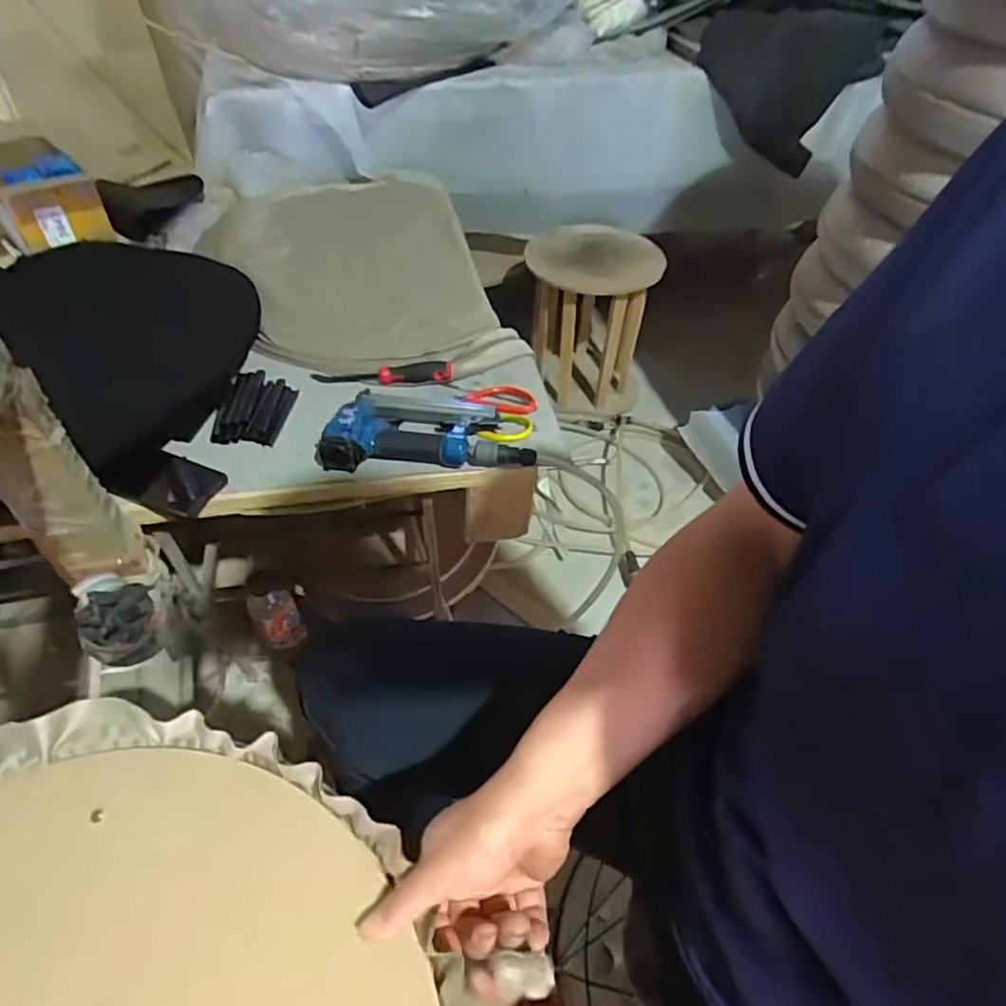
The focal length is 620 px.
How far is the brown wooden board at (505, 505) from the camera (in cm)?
83.5
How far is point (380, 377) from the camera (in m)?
0.879
